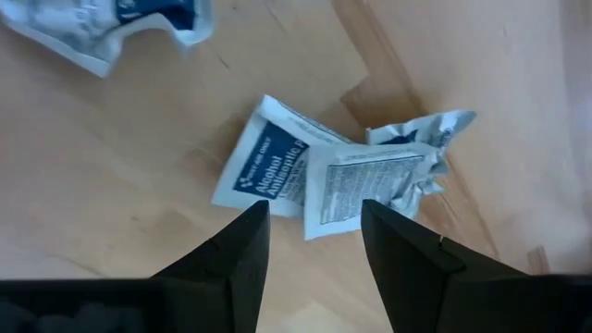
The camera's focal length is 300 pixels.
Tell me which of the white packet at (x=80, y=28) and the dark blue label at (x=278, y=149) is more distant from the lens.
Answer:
the dark blue label
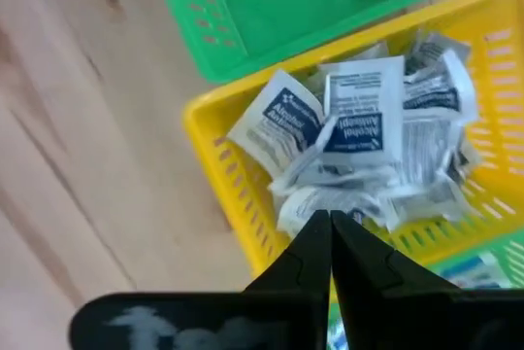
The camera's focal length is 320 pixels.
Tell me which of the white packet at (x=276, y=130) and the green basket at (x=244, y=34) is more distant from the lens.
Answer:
the green basket
